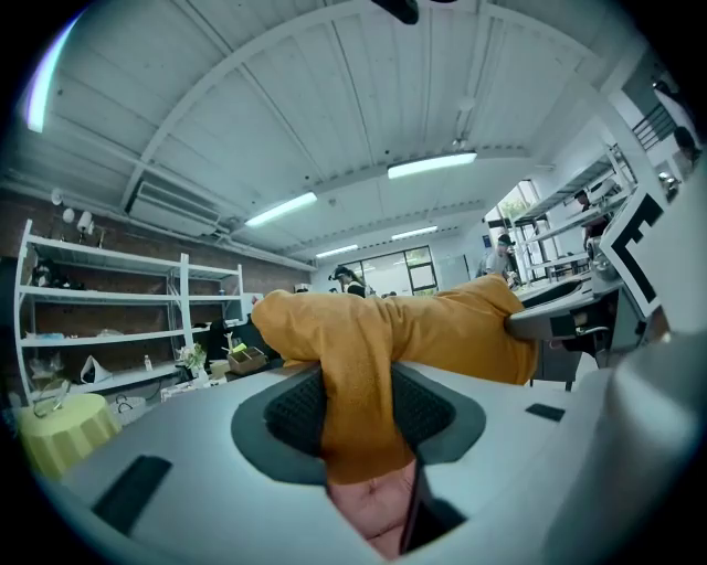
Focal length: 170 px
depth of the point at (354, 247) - 4.49 meters.
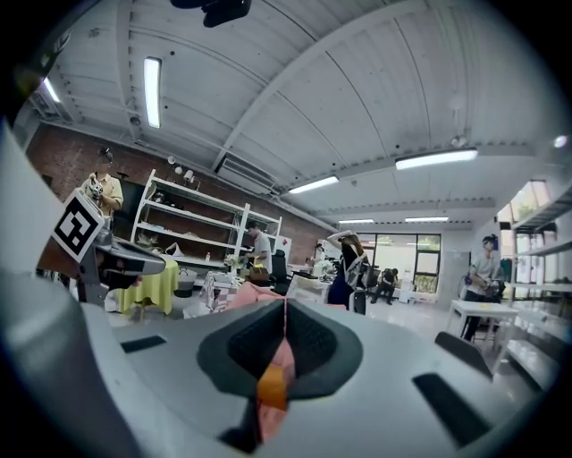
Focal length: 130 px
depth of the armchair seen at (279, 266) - 2.77 meters.
